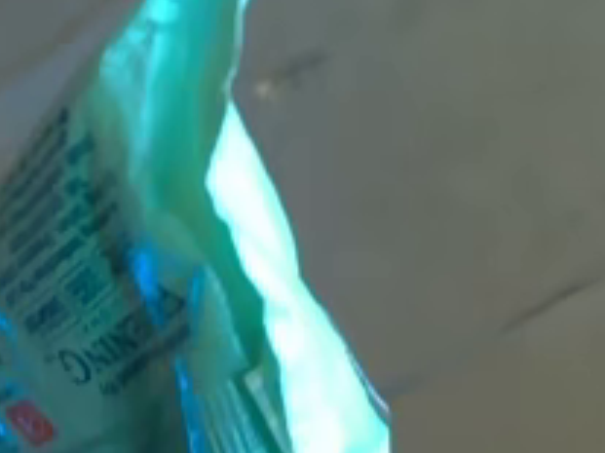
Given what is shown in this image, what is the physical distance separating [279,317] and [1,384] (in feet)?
0.14

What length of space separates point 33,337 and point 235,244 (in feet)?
0.10

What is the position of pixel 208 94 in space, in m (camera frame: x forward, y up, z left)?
(0.089, 0.012, 0.009)

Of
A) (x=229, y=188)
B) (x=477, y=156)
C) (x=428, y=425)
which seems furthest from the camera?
(x=428, y=425)

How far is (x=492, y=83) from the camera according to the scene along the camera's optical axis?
24.6 centimetres

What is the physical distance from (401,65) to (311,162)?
0.120 feet

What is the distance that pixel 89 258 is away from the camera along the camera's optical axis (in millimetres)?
97

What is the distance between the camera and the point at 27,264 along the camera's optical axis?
10.3 cm

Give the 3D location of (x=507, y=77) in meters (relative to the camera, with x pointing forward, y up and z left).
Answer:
(0.244, 0.039, -0.053)

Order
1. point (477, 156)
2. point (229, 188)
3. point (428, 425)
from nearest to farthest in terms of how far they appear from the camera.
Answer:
point (229, 188), point (477, 156), point (428, 425)

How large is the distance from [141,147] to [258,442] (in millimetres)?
30

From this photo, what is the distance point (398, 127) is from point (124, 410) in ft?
0.55

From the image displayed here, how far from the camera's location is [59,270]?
10.0 centimetres

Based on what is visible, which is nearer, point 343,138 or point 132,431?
point 132,431

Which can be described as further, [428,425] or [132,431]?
[428,425]

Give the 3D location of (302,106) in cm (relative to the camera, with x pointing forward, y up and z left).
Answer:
(25.3, 3.2, 0.0)

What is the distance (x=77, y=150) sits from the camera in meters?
0.10

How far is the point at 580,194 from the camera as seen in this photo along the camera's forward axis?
25.8cm

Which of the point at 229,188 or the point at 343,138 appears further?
the point at 343,138

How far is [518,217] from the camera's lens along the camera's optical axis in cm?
26.3

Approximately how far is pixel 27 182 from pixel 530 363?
0.21 metres

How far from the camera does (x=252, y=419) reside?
0.08m

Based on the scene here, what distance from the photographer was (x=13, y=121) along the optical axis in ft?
0.87
